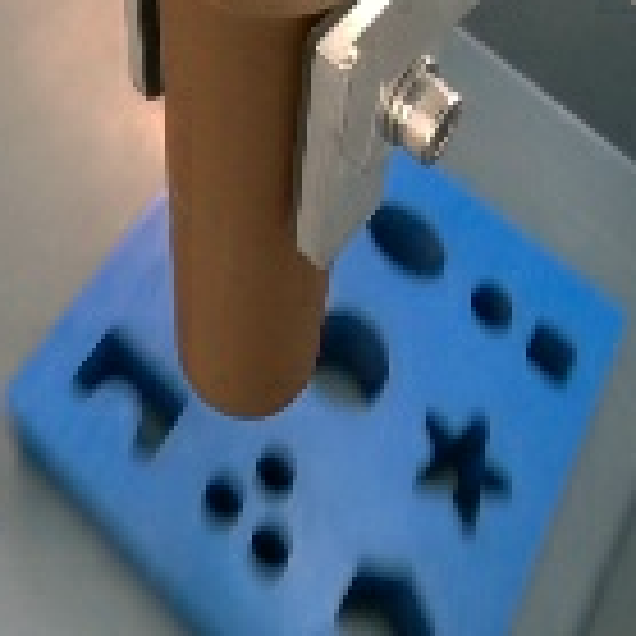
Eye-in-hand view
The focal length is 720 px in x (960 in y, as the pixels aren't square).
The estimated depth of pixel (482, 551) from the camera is 34 centimetres.
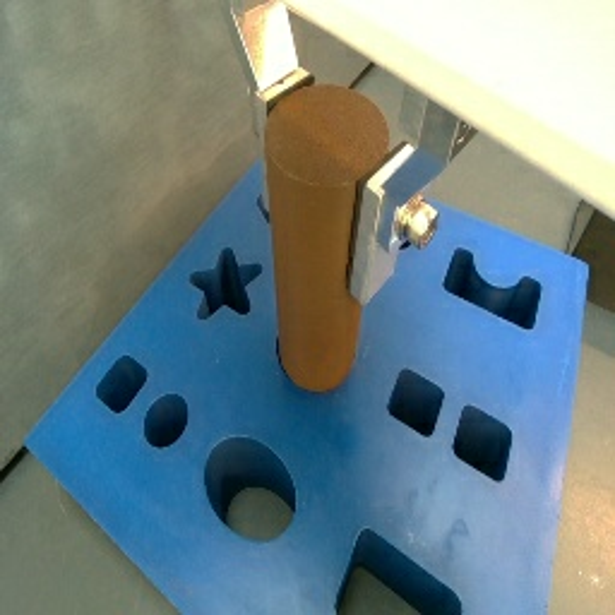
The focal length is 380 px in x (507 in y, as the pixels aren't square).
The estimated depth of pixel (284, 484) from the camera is 19 centimetres.
